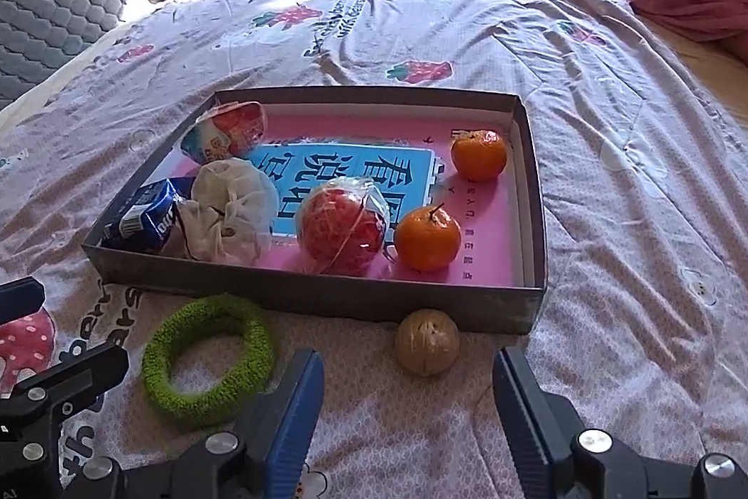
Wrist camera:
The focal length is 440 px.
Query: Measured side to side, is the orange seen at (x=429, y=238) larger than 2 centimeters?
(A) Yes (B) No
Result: A
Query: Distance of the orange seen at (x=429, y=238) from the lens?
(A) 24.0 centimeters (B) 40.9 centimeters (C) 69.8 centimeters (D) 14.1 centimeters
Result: A
